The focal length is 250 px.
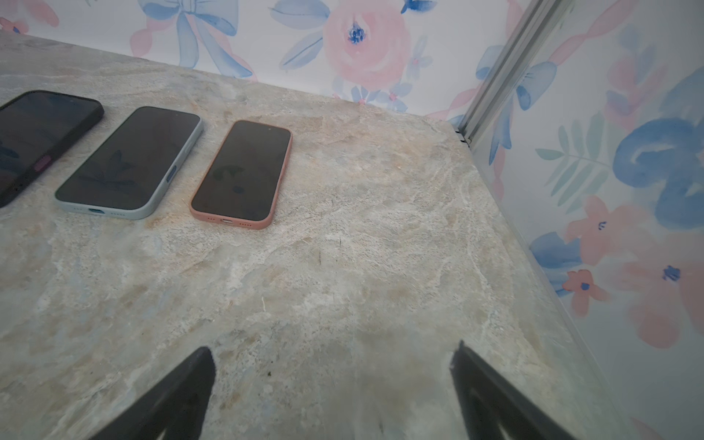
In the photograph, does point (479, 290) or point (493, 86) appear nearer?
point (479, 290)

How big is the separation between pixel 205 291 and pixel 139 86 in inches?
12.37

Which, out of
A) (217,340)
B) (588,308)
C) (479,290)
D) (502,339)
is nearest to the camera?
(217,340)

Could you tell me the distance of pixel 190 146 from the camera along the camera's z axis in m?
0.272

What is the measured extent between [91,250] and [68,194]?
0.182ft

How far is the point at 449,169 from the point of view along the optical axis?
1.177 ft

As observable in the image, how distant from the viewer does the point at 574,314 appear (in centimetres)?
28.7

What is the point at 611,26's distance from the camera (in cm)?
28.7

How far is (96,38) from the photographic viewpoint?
0.387m

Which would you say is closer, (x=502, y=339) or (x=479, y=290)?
(x=502, y=339)

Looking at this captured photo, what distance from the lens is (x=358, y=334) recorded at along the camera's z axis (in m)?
0.189

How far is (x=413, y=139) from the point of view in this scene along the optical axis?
0.390m

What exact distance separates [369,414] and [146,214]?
22.9 centimetres

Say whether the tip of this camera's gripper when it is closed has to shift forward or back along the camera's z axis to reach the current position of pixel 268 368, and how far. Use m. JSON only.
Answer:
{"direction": "forward", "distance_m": 0.070}

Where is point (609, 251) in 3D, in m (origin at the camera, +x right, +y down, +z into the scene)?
(0.297, 0.031, 0.264)

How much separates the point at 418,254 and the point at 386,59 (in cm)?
33.2

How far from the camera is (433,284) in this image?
231 millimetres

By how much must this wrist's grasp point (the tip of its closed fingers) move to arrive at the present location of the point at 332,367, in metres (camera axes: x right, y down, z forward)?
(0.001, 0.046, 0.078)

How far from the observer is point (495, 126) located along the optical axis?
44.3 centimetres

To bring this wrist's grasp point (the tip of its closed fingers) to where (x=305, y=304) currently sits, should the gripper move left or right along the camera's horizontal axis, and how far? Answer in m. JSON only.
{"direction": "left", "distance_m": 0.021}

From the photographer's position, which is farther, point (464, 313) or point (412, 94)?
point (412, 94)

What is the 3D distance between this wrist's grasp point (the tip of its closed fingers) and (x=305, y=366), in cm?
8.9

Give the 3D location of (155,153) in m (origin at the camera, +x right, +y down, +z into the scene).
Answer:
(-0.177, -0.063, 0.246)

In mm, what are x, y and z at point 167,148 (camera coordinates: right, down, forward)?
(-170, -70, 254)

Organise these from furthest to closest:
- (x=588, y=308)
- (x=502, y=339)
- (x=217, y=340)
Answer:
(x=588, y=308)
(x=502, y=339)
(x=217, y=340)

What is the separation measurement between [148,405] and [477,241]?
11.84 inches

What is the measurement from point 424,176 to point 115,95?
41.0cm
